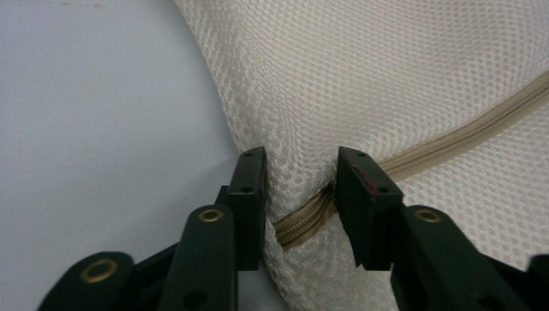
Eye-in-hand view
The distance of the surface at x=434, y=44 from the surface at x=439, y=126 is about 6.3 centimeters.
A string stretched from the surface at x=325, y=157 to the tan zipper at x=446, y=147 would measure 7.9 centimeters.
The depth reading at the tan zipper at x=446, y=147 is 14.5 centimeters.
